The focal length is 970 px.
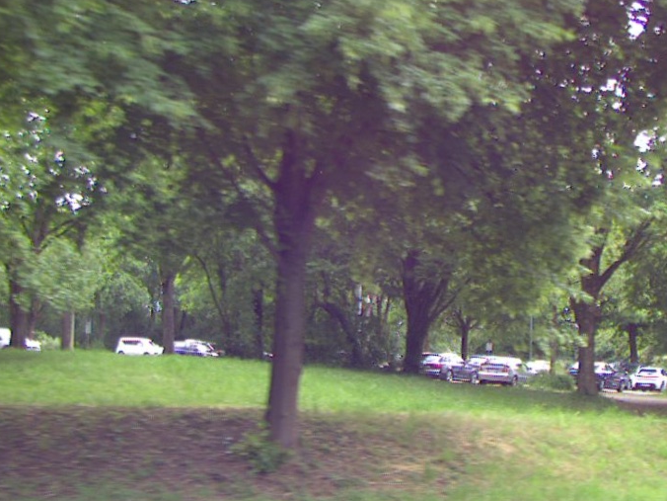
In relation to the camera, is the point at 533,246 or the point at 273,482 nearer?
the point at 273,482

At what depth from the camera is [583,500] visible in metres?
11.7

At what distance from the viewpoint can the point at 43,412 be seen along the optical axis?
12542 mm

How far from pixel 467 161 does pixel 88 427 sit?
589 cm

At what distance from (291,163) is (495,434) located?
221 inches

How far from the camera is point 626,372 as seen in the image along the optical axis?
208ft

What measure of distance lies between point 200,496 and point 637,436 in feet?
30.3

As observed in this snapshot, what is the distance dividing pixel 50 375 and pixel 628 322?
64.1m

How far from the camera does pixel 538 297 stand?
15.3 m

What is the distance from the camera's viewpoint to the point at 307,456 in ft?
41.0

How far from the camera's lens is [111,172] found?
446 inches

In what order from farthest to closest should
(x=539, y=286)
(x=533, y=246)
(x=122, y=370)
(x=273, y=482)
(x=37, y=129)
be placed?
1. (x=122, y=370)
2. (x=539, y=286)
3. (x=533, y=246)
4. (x=273, y=482)
5. (x=37, y=129)

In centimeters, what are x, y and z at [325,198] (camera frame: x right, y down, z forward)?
(-14, -69, 1411)

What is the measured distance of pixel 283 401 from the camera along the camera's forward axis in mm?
12662

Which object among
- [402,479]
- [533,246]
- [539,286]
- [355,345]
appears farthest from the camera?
[355,345]

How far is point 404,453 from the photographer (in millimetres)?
13908

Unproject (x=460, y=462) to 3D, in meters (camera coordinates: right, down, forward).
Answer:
(1.82, 2.92, 13.83)

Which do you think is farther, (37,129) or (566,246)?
(566,246)

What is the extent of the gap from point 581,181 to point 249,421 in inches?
218

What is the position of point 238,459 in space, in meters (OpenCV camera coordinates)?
(-1.21, 2.55, 12.15)

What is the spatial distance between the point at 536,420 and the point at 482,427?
4.49 ft

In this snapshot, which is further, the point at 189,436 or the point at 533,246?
the point at 533,246

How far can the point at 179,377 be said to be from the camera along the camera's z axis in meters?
21.1
